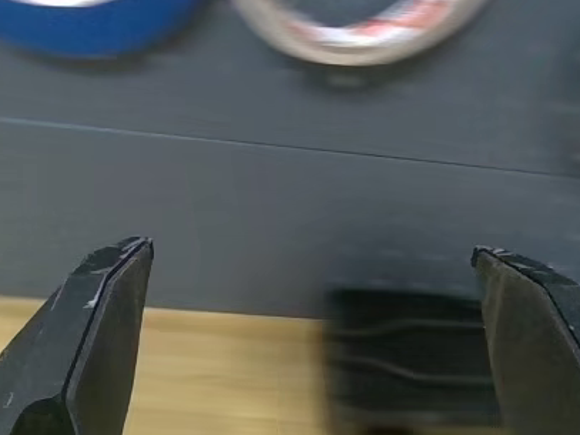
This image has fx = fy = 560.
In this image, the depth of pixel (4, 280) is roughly 30.9 cm.
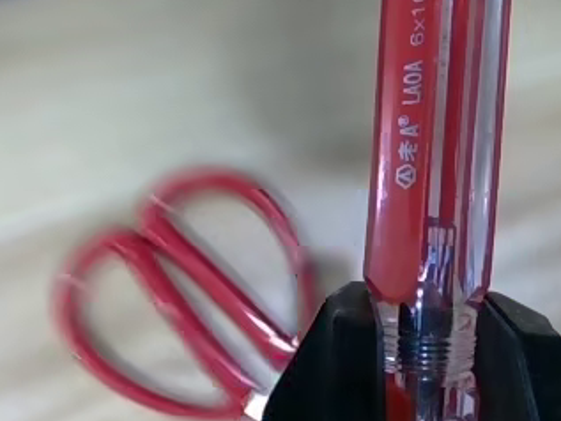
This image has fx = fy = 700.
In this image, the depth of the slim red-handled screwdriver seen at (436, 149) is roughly 11.8 cm.
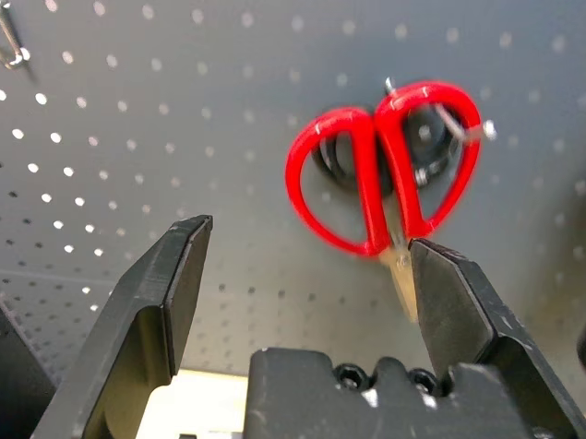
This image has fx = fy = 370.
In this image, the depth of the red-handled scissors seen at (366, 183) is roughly 17.5 cm.
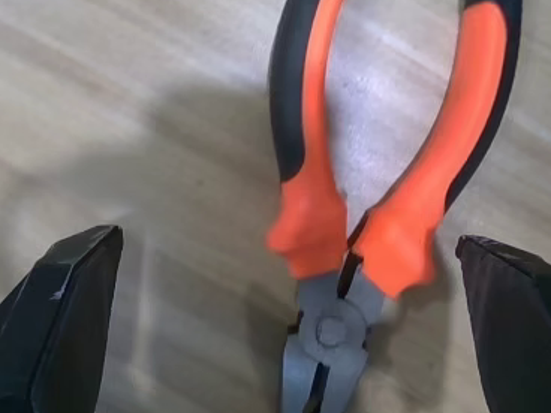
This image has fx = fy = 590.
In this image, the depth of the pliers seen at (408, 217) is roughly 14.5 cm.
